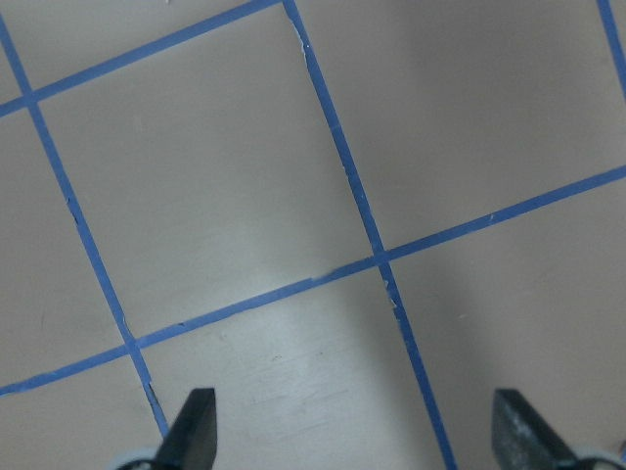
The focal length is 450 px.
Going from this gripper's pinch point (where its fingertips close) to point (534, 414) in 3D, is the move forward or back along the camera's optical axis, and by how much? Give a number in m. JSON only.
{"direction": "back", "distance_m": 0.035}

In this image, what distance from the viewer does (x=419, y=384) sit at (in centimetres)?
41.6

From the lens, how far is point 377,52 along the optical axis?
387 millimetres

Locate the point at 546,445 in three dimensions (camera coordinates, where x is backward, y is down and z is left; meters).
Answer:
(-0.111, 0.052, -0.057)

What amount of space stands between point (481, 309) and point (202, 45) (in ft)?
1.109

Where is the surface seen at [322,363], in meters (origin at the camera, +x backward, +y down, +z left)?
(-0.416, 0.119, -0.005)

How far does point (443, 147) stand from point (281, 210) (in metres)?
0.152

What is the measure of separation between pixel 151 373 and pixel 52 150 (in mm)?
221

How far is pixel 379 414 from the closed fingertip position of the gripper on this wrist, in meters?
0.285

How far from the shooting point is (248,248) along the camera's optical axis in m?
0.407

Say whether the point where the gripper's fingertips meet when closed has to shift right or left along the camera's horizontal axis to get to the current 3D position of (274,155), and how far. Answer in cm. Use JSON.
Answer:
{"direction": "left", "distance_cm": 5.0}

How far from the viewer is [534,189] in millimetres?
396

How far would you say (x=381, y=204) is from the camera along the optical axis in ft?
1.313

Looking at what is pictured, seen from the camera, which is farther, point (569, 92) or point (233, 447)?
point (233, 447)

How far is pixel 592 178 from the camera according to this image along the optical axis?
15.49 inches

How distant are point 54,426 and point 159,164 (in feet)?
0.884

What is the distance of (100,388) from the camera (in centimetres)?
42.3

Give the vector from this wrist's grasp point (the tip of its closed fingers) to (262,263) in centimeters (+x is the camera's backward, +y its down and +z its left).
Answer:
(-24.8, -3.2, 6.1)

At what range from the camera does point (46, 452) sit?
43.1 centimetres

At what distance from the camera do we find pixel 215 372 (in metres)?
0.419

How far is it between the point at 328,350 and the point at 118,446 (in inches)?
8.71

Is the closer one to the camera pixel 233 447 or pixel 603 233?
pixel 603 233

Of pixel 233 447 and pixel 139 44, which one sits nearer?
pixel 139 44

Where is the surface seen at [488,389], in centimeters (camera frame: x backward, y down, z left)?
(-41.4, 14.2, -15.7)

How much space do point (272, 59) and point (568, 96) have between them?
0.257m
